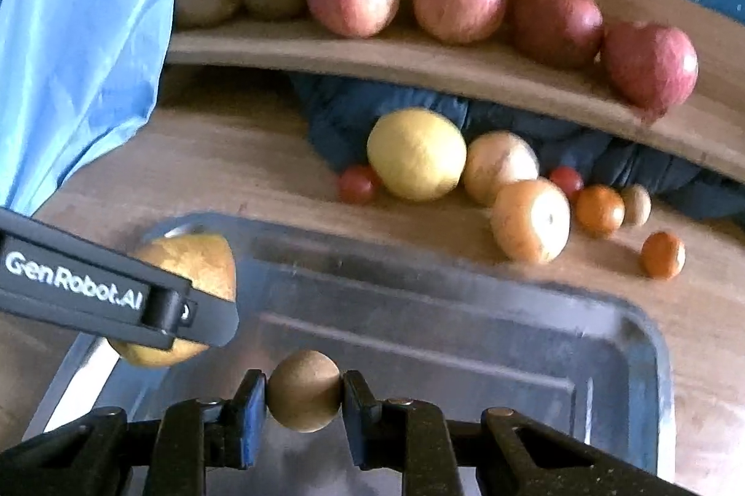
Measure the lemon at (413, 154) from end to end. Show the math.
Physical span ≈ 5.9 cm
Edge pixels: (367, 154), (466, 154)
Span in pixels = 466 − 367 = 99 px
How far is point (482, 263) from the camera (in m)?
0.228
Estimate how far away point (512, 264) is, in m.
0.242
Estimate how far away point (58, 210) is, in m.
0.316
